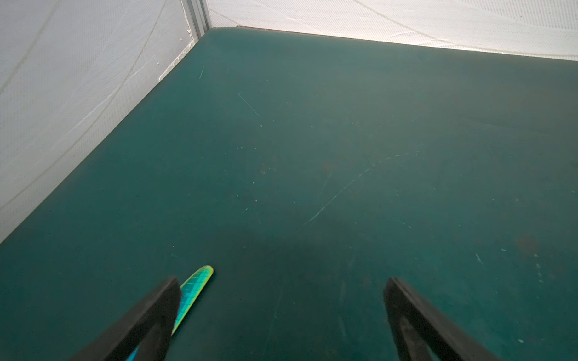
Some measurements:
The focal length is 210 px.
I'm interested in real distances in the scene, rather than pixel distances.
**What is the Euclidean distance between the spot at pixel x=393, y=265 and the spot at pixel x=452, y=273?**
4.3 centimeters

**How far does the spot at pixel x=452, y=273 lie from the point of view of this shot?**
16.6 centimeters

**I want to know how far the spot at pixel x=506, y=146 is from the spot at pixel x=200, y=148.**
33.2 centimeters

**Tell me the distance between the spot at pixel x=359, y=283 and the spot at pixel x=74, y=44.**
39.0 centimeters

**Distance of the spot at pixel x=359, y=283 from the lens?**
16.3 centimeters

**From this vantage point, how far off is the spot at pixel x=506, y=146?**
22.8 centimeters

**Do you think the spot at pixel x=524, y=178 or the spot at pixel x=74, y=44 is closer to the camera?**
The spot at pixel x=524, y=178

